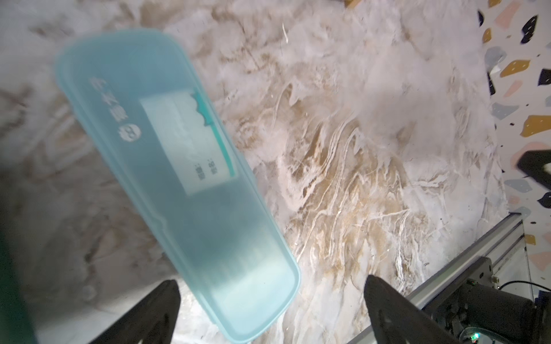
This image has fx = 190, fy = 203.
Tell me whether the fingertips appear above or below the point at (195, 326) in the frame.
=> Above.
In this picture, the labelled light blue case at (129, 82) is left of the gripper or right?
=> left
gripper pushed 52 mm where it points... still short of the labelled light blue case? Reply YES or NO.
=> YES.
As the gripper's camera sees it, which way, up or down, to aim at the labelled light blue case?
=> up
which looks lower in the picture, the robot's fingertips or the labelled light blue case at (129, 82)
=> The robot's fingertips.
